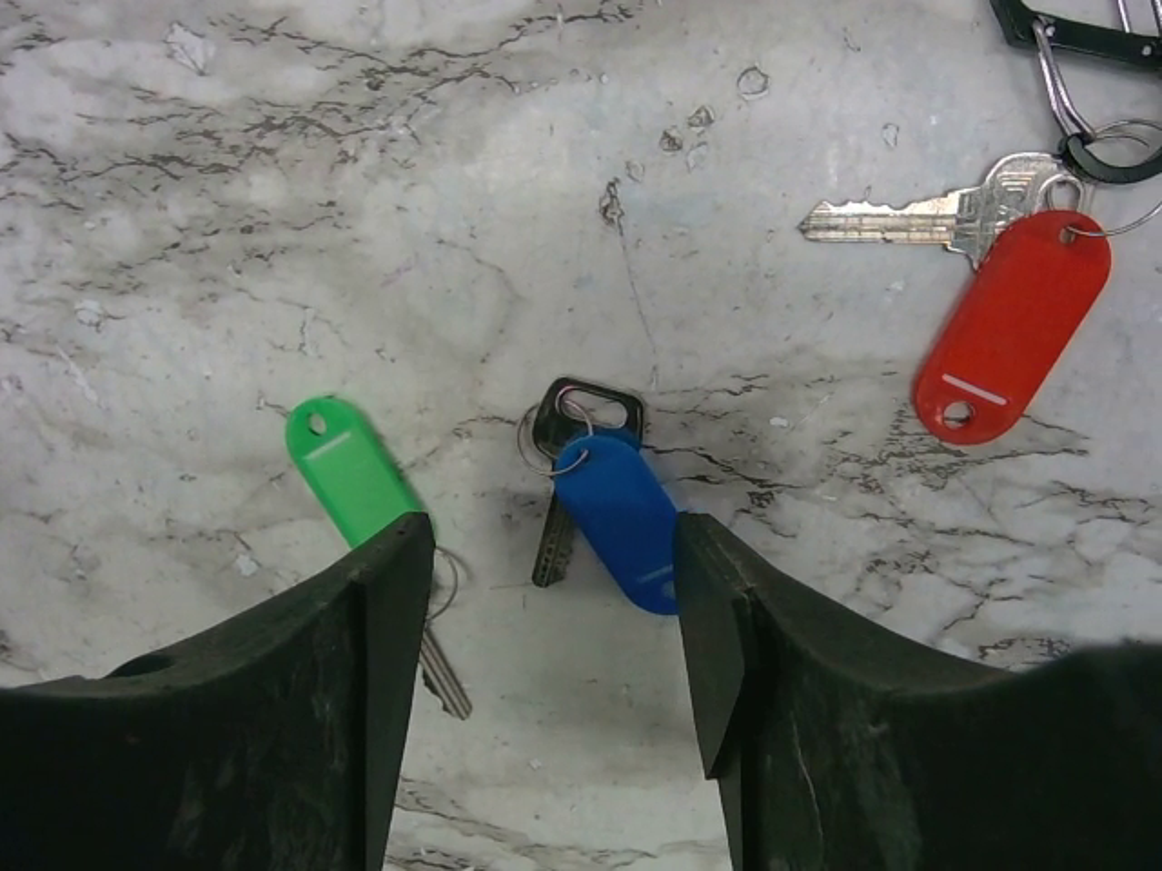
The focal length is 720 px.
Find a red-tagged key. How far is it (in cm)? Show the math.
Location: (1039, 282)
Edge pixels: (943, 440), (1079, 215)
Span in pixels = sqrt((1079 - 943)^2 + (440 - 215)^2) = 263 px
Physical span ≈ 4.9 cm
Depth = focal length * physical span / span in pixels = 720 * 4.9 / 263 = 13.4 cm
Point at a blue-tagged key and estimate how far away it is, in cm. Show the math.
Location: (614, 499)
Edge pixels: (593, 548), (669, 497)
Span in pixels = sqrt((669 - 593)^2 + (548 - 497)^2) = 92 px
Physical span ≈ 2.2 cm
Depth = focal length * physical span / span in pixels = 720 * 2.2 / 92 = 17.2 cm
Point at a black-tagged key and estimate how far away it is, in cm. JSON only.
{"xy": [558, 425], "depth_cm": 16.4}
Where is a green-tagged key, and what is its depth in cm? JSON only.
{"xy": [345, 463], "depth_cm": 17.2}
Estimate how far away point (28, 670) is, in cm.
21.0
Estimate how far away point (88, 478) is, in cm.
18.9
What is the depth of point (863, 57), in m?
0.135
